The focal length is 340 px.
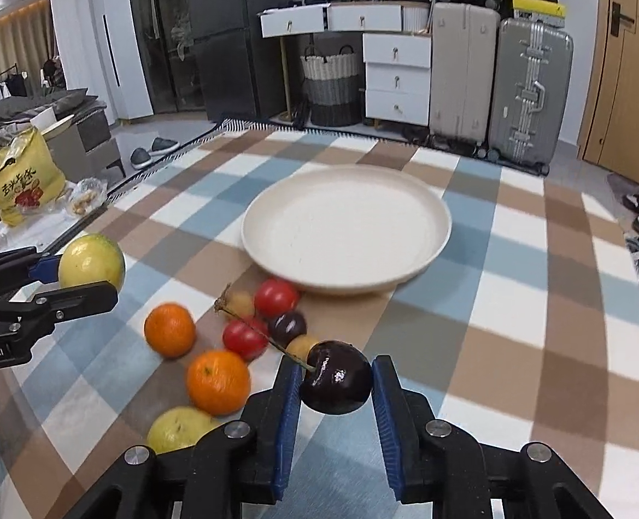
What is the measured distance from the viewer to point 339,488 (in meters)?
0.158

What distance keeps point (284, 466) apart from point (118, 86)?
3.760 meters

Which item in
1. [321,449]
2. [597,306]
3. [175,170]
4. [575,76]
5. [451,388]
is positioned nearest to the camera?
[321,449]

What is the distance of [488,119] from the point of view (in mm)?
1371

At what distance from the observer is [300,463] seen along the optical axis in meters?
0.172

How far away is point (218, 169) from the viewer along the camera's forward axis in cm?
48.9

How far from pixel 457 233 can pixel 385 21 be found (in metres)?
1.512

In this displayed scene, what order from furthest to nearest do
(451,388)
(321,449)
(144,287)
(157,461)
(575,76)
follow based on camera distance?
(575,76), (144,287), (451,388), (321,449), (157,461)

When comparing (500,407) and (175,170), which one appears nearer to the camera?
(500,407)

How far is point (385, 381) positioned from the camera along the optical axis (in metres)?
0.098

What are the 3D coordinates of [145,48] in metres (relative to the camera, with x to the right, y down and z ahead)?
(-1.507, -1.846, 2.188)

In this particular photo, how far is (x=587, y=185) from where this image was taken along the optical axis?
1.294 m

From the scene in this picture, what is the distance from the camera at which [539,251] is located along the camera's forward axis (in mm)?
292

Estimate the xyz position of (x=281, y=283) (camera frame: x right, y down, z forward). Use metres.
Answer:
(-0.029, 0.018, 0.249)

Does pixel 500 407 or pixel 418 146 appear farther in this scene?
pixel 418 146

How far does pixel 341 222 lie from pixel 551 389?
24.9 cm

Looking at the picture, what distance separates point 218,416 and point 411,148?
45.2 cm

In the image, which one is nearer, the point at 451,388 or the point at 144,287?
the point at 451,388

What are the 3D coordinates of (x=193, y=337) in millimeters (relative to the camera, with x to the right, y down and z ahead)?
(-94, 56, 232)

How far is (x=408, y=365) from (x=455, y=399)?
40 mm

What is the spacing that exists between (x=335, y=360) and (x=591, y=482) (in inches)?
7.80

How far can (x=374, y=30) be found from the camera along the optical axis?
4.515 ft

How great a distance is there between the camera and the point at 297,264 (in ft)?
0.983
